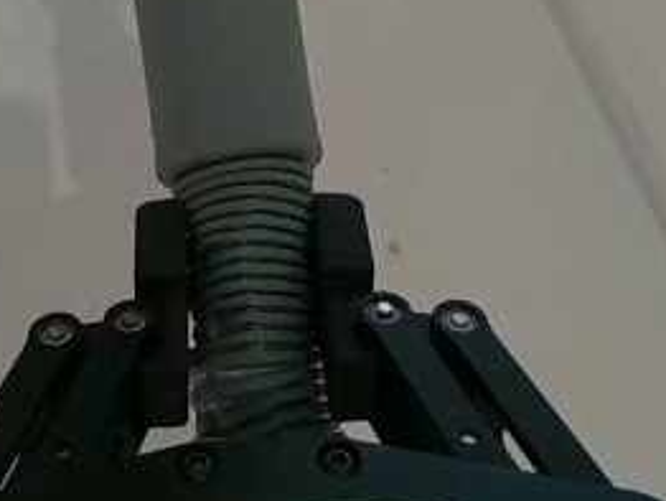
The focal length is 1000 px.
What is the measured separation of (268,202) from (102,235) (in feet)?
0.49

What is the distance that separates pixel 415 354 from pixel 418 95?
282mm

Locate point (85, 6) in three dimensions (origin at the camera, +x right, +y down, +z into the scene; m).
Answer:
(-0.082, -0.081, 0.319)

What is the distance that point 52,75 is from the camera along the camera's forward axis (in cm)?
30.5

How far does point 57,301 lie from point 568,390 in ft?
0.69

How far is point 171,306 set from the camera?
15.4 cm

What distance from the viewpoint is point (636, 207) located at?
0.47 m

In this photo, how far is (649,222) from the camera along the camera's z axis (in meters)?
0.47

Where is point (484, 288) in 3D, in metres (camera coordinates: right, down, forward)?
(0.057, 0.014, 0.399)

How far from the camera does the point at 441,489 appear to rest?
4.56 inches

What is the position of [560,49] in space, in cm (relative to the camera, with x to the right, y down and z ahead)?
(10.7, -9.6, 48.0)

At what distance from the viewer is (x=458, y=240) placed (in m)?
0.40

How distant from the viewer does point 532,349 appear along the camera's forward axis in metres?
0.40

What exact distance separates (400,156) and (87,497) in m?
0.30

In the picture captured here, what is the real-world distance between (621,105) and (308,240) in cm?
36.5

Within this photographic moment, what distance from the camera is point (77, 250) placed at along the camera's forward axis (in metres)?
0.29

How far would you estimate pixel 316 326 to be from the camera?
156mm
